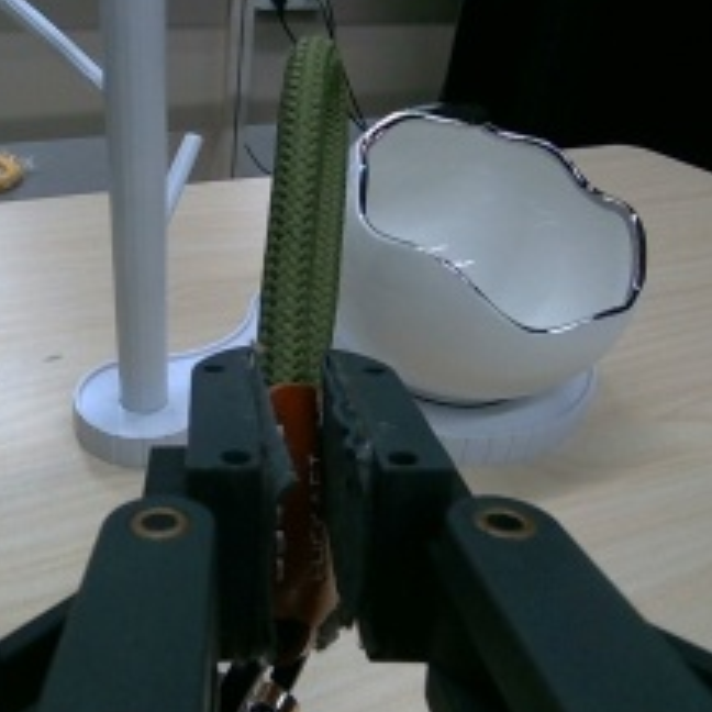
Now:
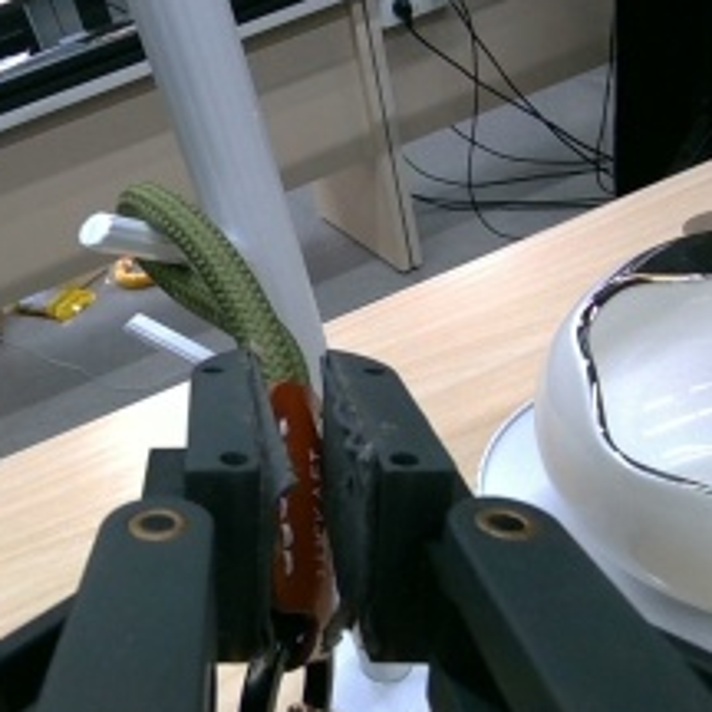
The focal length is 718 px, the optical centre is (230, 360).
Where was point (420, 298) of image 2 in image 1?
[235, 190]
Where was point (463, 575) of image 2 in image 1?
on the gripper
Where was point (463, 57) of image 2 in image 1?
hidden
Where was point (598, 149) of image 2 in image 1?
hidden
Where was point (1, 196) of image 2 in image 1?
out of view
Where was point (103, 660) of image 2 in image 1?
on the gripper
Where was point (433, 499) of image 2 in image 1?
on the gripper
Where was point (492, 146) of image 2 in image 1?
hidden
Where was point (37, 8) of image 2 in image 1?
out of view
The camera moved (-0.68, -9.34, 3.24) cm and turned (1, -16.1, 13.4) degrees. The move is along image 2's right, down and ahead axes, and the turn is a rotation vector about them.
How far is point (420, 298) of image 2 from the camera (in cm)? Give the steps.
Same point in image 1: (235, 190)
Lens distortion: small
With the camera's turn undone = (235, 190) rotated by (-1, 16.1, -13.4) degrees = (400, 177)
Disparity in y = 177 - 298 = -121 px
Pixels from centre = 177 - 360 = -183 px
Depth = (focal length · move down - pixels from centre · move ahead) / disparity = (718 · (-9.34) - (-183) · 3.24) / (-121) = (-6706.12 - (-592.92)) / (-121) = -6113.2 / (-121) = 50.5 cm
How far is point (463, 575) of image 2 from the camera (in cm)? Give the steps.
Same point in image 1: it moves with the camera, so can't triangulate
Estimated depth ≈ 6.7 cm
